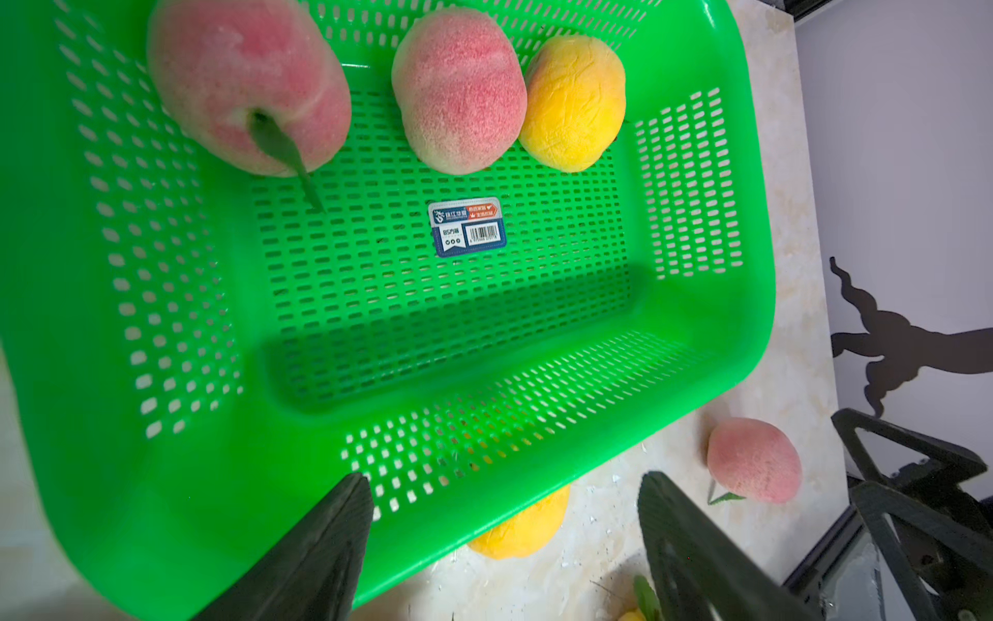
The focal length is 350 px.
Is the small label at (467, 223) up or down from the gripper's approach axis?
Up.
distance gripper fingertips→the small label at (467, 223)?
17.5 cm.
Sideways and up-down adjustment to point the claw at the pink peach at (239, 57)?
Left: 9.3 cm, up: 10.5 cm.
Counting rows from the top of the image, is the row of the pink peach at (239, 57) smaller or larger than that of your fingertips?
Smaller.
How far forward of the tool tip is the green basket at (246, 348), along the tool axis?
8.2 cm.
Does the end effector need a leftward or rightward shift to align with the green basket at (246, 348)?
Left.
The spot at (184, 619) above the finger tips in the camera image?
No.
